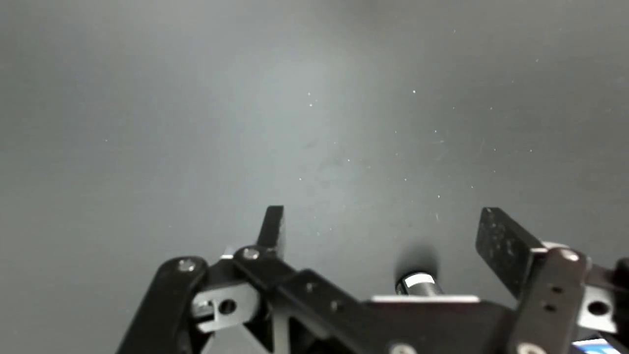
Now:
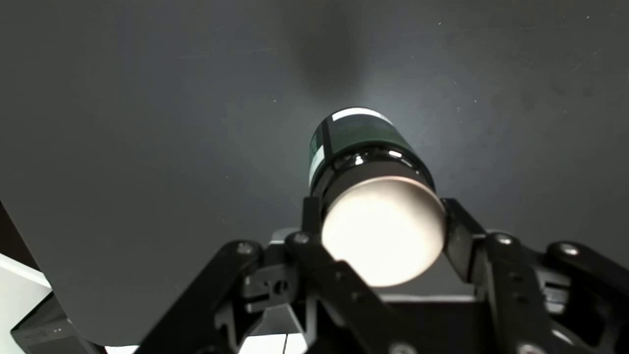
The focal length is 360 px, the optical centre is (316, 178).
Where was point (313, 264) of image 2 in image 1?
on the gripper
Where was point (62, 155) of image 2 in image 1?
out of view
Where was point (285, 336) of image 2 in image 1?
out of view
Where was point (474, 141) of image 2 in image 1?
[331, 254]
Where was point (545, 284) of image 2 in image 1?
on the gripper
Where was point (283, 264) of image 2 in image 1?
on the gripper
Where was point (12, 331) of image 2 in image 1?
out of view
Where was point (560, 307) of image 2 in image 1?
on the gripper
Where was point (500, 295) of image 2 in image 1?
on the gripper
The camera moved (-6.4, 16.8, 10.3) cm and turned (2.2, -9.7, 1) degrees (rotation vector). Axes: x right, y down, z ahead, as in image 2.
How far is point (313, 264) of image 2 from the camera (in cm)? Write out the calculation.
Match in image 1: it moves with the camera, so can't triangulate
Estimated depth ≈ 10.5 cm
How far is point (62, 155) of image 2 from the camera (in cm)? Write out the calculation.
Match in image 1: out of view, so can't triangulate
Estimated depth ≈ 42.9 cm
